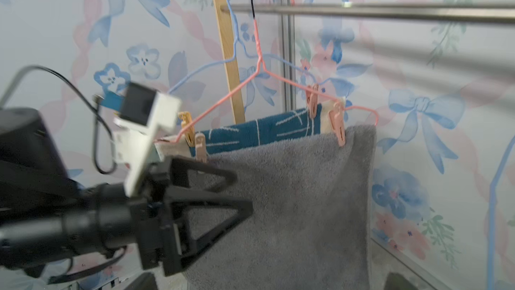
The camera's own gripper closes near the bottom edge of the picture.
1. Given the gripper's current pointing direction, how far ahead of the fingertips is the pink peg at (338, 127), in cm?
30.4 cm
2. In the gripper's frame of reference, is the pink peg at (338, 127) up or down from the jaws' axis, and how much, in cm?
5.9 cm down
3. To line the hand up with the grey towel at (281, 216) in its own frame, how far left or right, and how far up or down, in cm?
0.9 cm to the right / 20.8 cm down
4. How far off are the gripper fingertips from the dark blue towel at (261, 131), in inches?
13.7 in
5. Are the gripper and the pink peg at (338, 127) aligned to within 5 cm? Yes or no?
no
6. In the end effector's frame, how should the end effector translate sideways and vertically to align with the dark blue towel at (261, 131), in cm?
2.7 cm to the left / 8.0 cm down
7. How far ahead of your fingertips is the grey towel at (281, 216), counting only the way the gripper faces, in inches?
10.7 in
